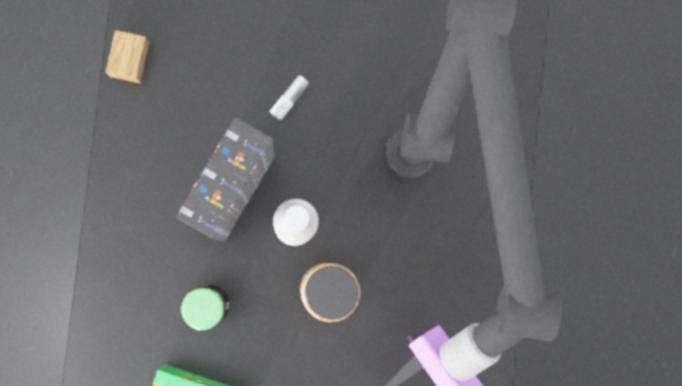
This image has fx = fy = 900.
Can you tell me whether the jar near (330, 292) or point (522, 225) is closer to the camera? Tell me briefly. Depth-wise, of the jar near (330, 292) and point (522, 225), the nearer is point (522, 225).
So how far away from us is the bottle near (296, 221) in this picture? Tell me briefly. The bottle near (296, 221) lies at roughly 1.12 m from the camera.
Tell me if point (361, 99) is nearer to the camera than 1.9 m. Yes
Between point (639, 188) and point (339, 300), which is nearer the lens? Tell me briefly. Between point (339, 300) and point (639, 188), the one that comes first in depth is point (339, 300).
